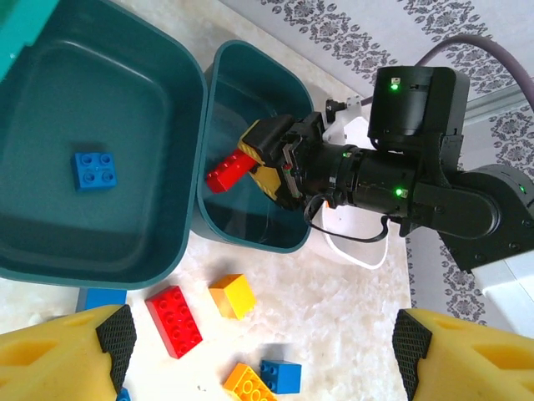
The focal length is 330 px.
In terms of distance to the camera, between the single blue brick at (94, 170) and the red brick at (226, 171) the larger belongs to the red brick.
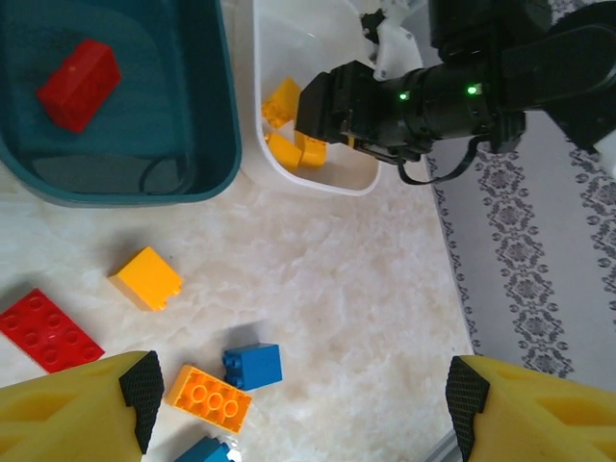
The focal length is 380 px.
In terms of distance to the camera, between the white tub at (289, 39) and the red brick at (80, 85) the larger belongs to the white tub.
